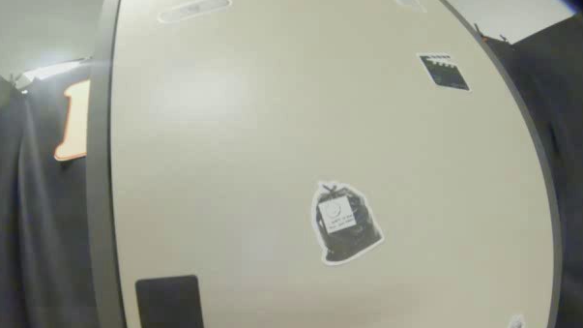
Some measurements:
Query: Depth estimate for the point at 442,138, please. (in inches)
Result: 8.1 in
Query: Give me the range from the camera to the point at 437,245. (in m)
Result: 0.180 m
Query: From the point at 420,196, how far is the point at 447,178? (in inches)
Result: 1.2 in
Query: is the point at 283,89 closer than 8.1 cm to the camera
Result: no
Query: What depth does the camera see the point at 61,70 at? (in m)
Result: 0.845 m
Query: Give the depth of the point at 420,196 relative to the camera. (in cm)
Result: 18.8 cm
